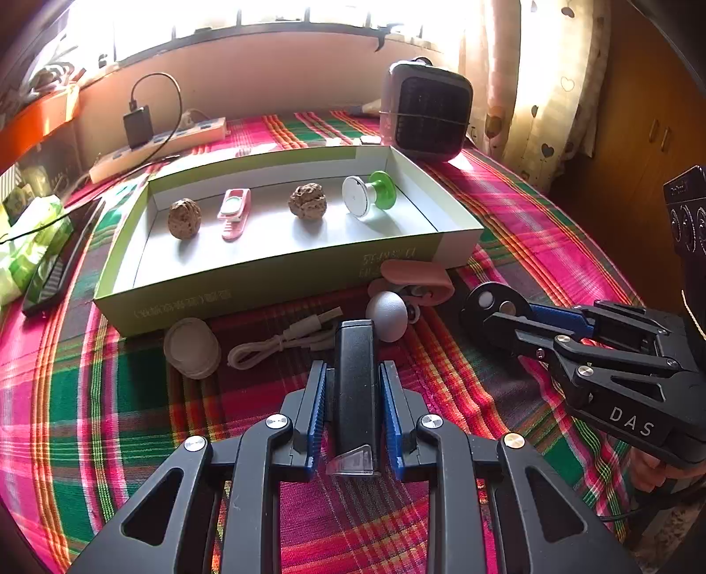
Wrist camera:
Need to know how much deeper the surface at [514, 381] is than the surface at [427, 434]. Measure in m. Answer: 0.061
So how much further back is the surface at [183, 119] than the surface at [452, 279], then in m? Answer: 0.125
How far from the surface at [297, 180] is the surface at [452, 279] in m? Answer: 0.169
Need depth of the surface at [297, 180] from the camera. Measure in m. Answer: 0.240
How far back from the lens is the surface at [358, 344] in m? Answer: 0.113
Let me know the depth of the surface at [443, 453]. Measure in m. Answer: 0.063
Could you tell me how far apart the surface at [358, 344] and the surface at [183, 119] really are in m? Answer: 0.460
